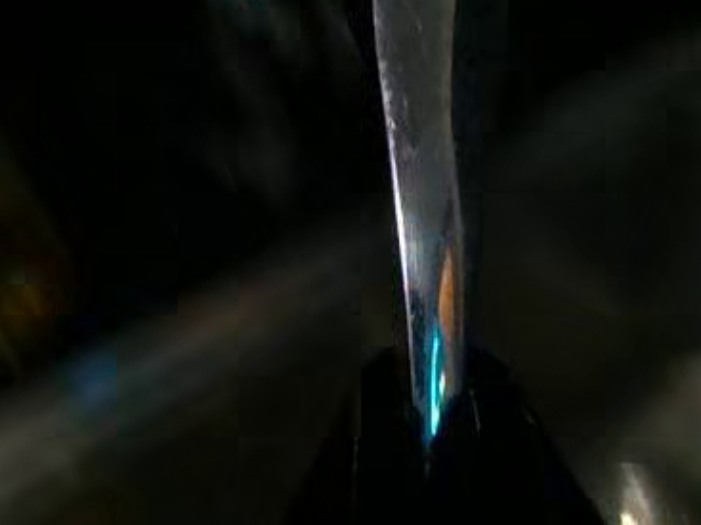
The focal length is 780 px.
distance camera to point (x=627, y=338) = 40 centimetres
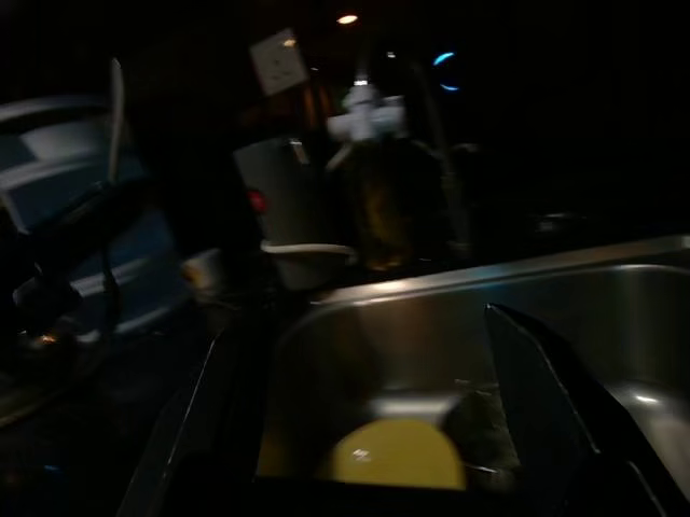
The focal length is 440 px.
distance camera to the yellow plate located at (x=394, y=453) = 52 centimetres
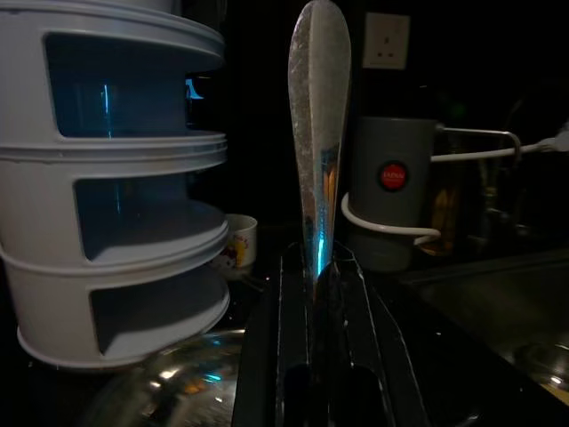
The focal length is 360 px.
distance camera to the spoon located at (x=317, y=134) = 9 centimetres
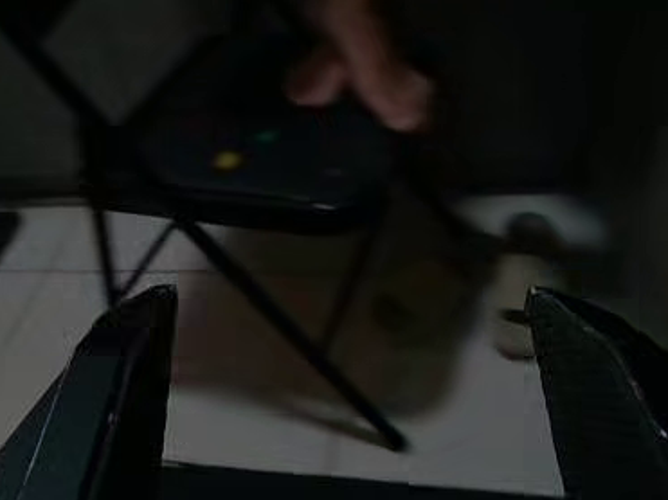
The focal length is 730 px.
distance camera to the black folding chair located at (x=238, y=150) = 81 centimetres
